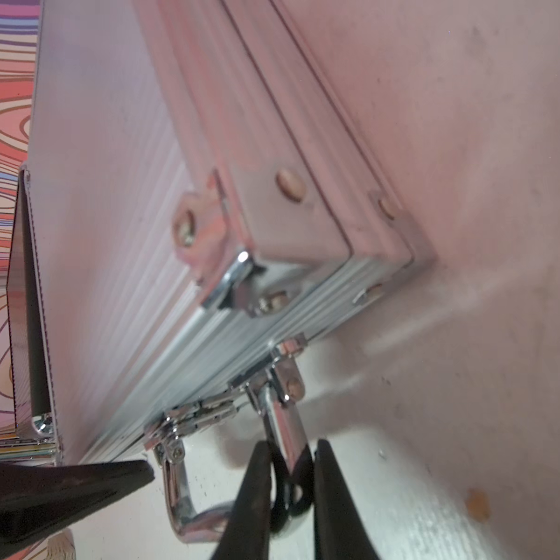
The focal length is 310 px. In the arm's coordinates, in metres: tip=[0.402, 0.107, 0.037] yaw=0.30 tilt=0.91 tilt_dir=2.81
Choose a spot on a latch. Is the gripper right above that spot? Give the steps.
Latch: pixel (195, 421)
Spot straight below the gripper: (343, 431)
Gap right in the image ≈ -0.046 m
Gap up in the image ≈ 0.000 m
Image right, in the arm's axes = (cos(yaw), sin(yaw)) = (cos(0.30), sin(0.30)) = (0.955, 0.296)
Image up, in the arm's axes = (-sin(yaw), cos(yaw)) = (-0.296, 0.955)
Move = gap right · image right + gap up · image up = -0.046 · (0.955, 0.296) + 0.000 · (-0.296, 0.955) = (-0.044, -0.014) m
Target = tip + move = (0.402, 0.107) + (-0.044, -0.014) = (0.358, 0.093) m
Length of the move = √((-0.044)² + (-0.014)²) = 0.046 m
Lined up (within 0.02 m)? 0.046 ≥ 0.02, so no
